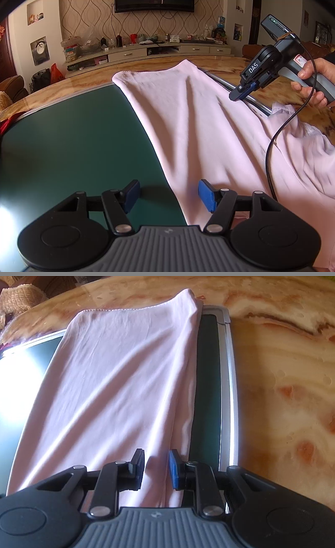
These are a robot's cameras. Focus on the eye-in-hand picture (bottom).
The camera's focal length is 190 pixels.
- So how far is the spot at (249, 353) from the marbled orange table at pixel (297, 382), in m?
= 0.077
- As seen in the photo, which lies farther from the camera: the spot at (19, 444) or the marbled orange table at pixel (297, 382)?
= marbled orange table at pixel (297, 382)
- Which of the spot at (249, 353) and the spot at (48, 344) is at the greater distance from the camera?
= spot at (48, 344)
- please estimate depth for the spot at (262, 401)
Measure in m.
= 0.204
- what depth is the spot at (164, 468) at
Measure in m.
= 0.143
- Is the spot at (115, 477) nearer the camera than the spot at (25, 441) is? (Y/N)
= Y.
